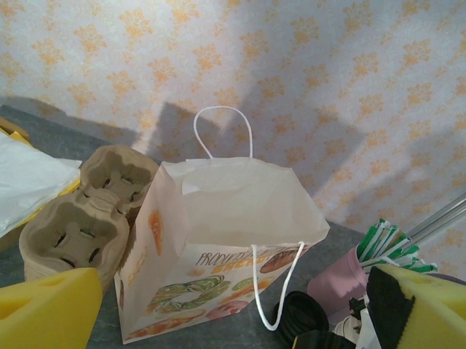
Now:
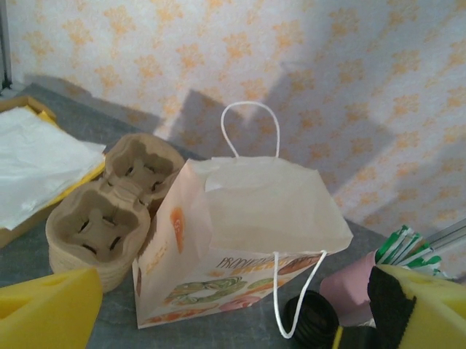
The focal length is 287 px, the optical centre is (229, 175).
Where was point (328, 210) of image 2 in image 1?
[305, 205]
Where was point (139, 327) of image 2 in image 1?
[124, 343]
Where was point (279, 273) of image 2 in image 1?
[262, 271]
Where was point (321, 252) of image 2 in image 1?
[299, 244]
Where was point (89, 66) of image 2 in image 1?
[62, 85]
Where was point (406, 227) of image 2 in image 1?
[383, 220]
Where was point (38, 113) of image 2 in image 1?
[10, 133]
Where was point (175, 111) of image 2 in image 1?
[151, 125]
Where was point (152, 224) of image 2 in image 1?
[131, 232]
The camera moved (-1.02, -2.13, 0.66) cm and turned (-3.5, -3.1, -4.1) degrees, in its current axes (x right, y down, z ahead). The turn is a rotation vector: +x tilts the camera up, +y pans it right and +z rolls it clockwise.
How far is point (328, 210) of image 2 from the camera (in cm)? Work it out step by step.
In image 1: (305, 205)
Lens distortion: small
Corrected for the turn = (305, 205) rotated by (3.5, 3.1, 4.1) degrees = (320, 194)
Shift in y = 194 - 210 = -16 px
Pixels from centre = 194 - 175 = 19 px
Depth = (focal length * move down - pixels from centre * move ahead) / shift = (287 * (-2.13) - 19 * 0.66) / (-16) = (-611.31 - 12.54) / (-16) = -623.85 / (-16) = 39.0 cm
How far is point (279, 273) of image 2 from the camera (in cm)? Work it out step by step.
In image 1: (262, 271)
Lens distortion: small
Corrected for the turn = (262, 271) rotated by (3.5, 3.1, 4.1) degrees = (271, 255)
Shift in y = 255 - 273 = -18 px
Pixels from centre = 255 - 175 = 80 px
Depth = (focal length * move down - pixels from centre * move ahead) / shift = (287 * (-2.13) - 80 * 0.66) / (-18) = (-611.31 - 52.8) / (-18) = -664.11 / (-18) = 36.9 cm
